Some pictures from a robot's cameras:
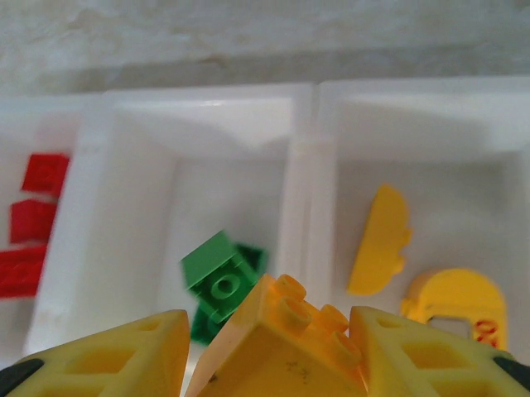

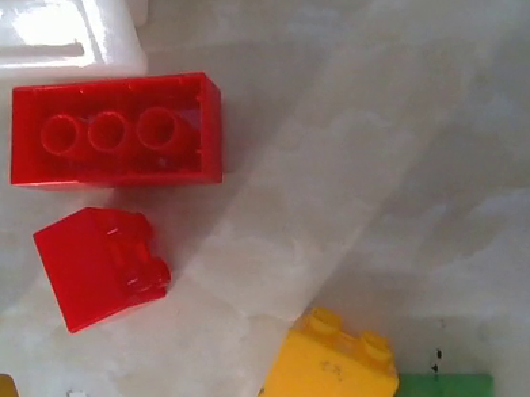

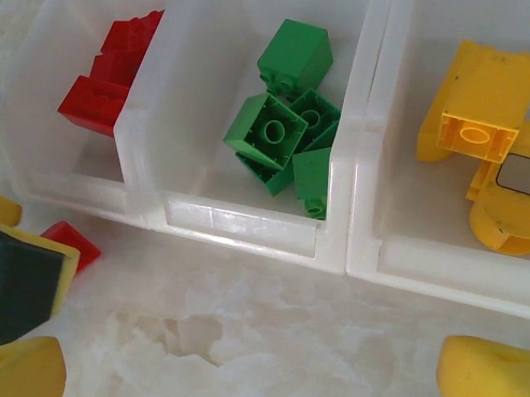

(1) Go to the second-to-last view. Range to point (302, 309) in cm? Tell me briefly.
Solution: Around 17.2 centimeters.
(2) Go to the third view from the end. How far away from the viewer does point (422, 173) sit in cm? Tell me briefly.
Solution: Maybe 20.6 centimeters.
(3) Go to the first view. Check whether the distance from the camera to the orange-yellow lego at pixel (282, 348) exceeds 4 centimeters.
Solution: Yes
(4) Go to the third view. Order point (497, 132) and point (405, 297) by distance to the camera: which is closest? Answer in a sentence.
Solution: The nearer one is point (497, 132).
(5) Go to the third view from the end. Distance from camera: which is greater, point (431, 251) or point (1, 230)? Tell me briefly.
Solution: Farther: point (1, 230)
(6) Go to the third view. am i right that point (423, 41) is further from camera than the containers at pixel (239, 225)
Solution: Yes
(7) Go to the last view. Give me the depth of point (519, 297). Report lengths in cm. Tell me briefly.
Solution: 18.3 centimeters from the camera.
